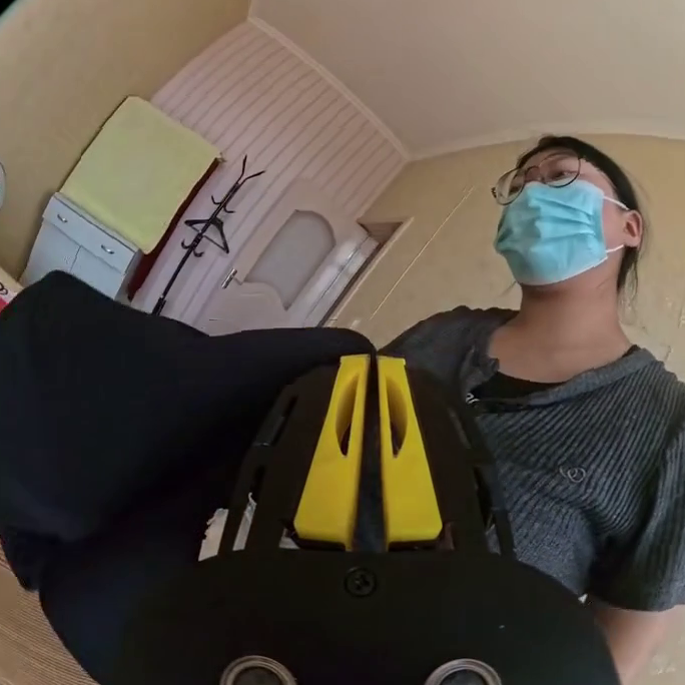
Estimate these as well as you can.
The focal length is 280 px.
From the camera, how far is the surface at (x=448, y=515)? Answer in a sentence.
The surface at (x=448, y=515) has a depth from the camera of 5.9 centimetres.
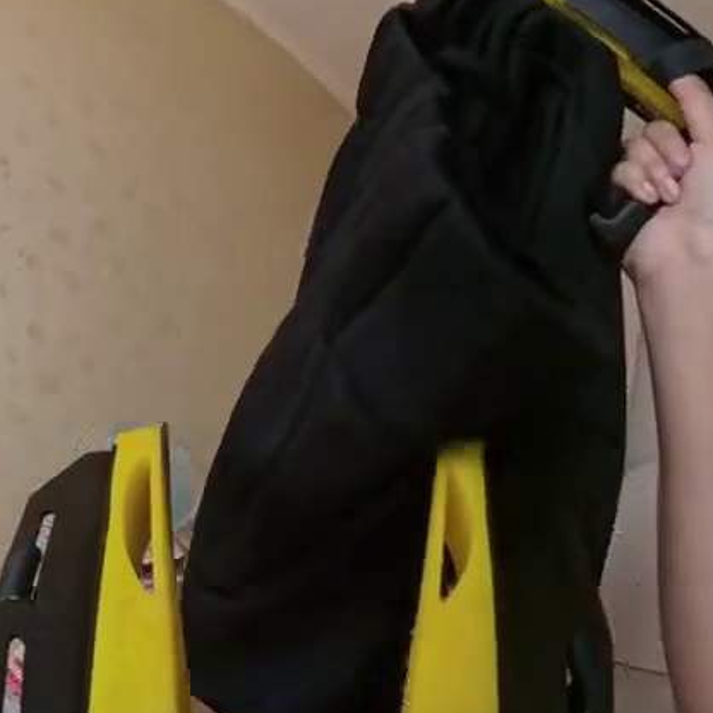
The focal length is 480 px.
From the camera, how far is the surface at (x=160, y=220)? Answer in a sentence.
The surface at (x=160, y=220) has a depth from the camera of 188.9 centimetres.
